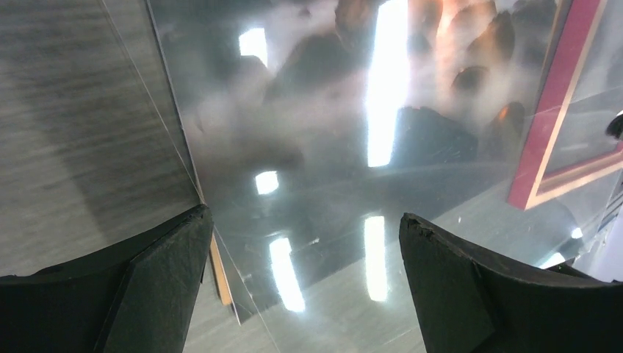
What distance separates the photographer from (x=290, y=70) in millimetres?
150

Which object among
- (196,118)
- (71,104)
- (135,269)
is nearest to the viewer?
(135,269)

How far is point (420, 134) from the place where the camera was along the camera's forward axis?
21.8 cm

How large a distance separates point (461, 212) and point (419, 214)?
67 mm

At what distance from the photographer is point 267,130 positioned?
6.11 inches

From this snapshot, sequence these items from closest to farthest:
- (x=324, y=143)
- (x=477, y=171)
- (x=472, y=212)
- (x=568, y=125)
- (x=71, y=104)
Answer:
(x=71, y=104) < (x=324, y=143) < (x=477, y=171) < (x=472, y=212) < (x=568, y=125)

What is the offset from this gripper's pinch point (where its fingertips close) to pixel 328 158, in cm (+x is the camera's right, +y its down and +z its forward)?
(1.3, -2.9, 3.2)

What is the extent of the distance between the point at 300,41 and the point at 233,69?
3.4cm

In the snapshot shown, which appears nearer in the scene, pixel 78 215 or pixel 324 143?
pixel 78 215

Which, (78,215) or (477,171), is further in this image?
(477,171)

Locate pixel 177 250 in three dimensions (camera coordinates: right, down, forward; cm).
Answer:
(-4.7, 2.6, 11.0)

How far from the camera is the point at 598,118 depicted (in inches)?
16.03

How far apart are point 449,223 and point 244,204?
20.7cm

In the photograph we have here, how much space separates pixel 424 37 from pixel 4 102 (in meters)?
0.196

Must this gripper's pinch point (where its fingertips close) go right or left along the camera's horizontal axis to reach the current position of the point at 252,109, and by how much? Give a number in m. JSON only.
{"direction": "left", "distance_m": 0.024}

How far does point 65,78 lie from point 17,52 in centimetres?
1.3

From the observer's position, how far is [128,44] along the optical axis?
114 millimetres

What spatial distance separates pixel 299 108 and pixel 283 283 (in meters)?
0.111

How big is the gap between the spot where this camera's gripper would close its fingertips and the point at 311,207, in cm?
4.0

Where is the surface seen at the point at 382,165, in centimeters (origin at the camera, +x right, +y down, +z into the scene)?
(4.7, -0.7, 20.9)

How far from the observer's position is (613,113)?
1.415ft

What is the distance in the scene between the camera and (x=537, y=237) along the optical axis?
44.6 centimetres

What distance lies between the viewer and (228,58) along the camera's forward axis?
5.27 inches

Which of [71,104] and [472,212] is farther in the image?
[472,212]

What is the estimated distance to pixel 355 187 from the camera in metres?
0.203

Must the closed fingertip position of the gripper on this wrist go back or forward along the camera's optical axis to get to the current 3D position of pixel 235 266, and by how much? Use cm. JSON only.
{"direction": "forward", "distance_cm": 2.6}

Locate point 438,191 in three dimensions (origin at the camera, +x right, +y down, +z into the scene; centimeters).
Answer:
(10.3, 1.2, 25.8)
